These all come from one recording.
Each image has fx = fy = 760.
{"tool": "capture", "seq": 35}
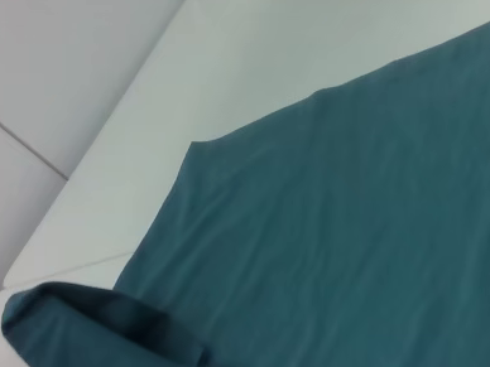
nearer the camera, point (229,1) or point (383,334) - point (383,334)
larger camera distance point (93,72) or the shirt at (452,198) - point (93,72)
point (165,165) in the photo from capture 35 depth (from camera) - 804 mm
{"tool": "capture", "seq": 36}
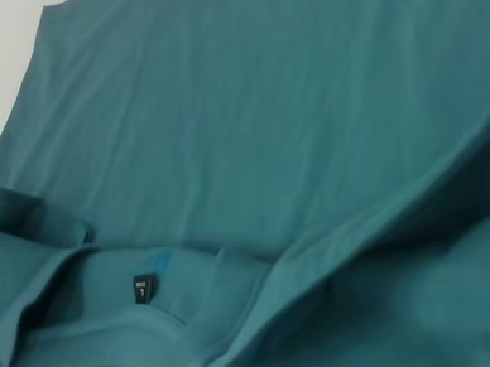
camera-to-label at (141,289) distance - 385 mm
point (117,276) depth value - 410 mm
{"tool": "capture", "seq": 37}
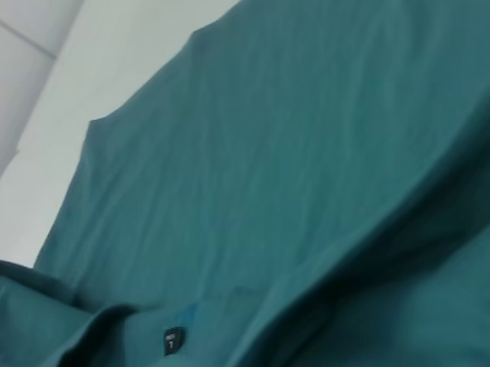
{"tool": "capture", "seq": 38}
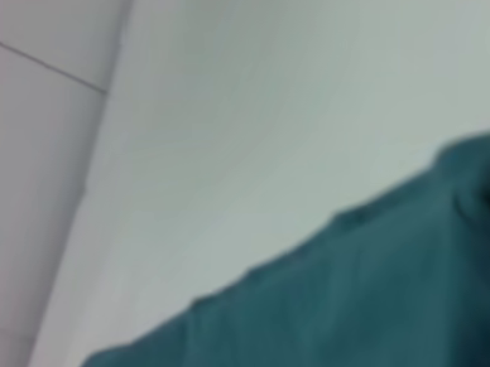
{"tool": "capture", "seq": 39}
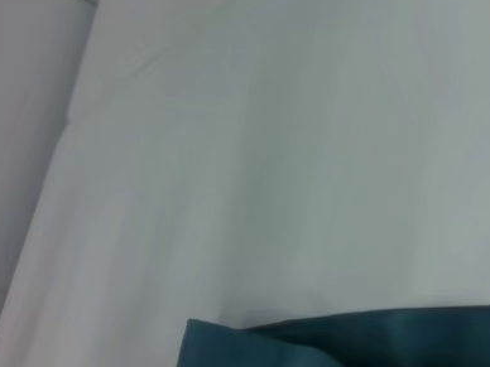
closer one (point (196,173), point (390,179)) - point (390,179)
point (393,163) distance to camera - 362 mm
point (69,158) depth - 881 mm
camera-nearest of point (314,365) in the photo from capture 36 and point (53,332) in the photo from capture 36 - point (314,365) in the photo from capture 36
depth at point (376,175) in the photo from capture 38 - 425 mm
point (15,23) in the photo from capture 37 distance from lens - 1120 mm
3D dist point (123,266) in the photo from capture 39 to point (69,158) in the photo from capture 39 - 295 mm
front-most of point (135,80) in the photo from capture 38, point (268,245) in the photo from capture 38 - point (268,245) in the photo from capture 38
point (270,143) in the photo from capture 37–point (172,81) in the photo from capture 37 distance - 222 mm
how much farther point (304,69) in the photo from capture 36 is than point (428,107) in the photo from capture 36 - 75 mm
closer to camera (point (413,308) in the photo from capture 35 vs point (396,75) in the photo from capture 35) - point (413,308) in the photo from capture 35
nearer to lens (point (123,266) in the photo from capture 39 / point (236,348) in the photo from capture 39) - point (236,348) in the photo from capture 39
